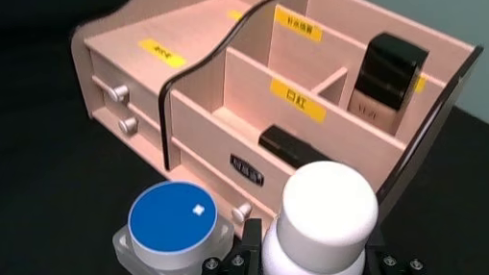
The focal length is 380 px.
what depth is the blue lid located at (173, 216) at 23.6 cm.
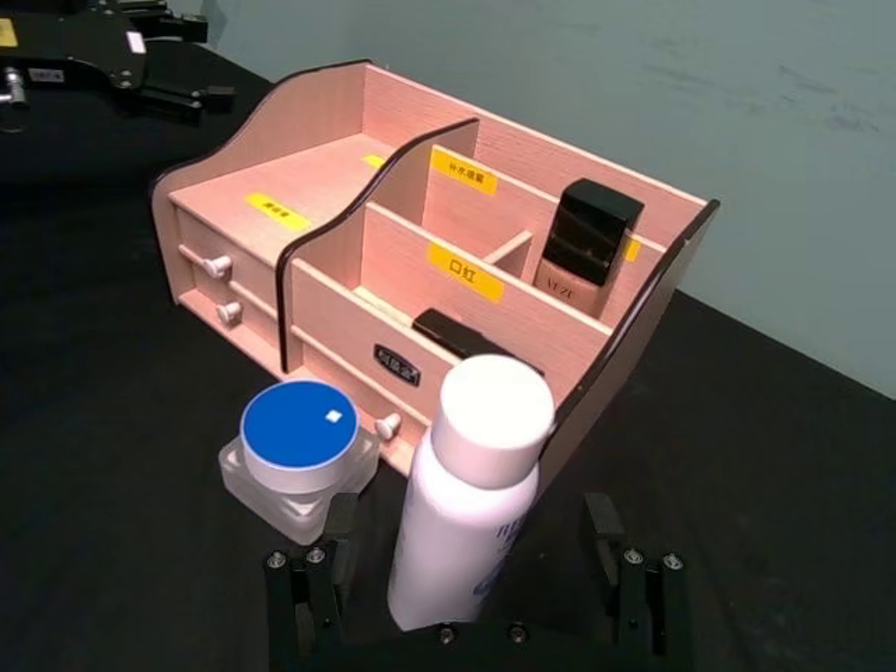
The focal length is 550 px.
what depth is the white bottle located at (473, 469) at 16.2 cm.
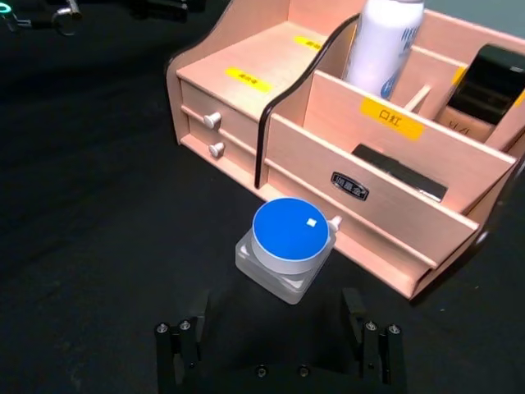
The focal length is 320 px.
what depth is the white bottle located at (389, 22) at 22.2 cm.
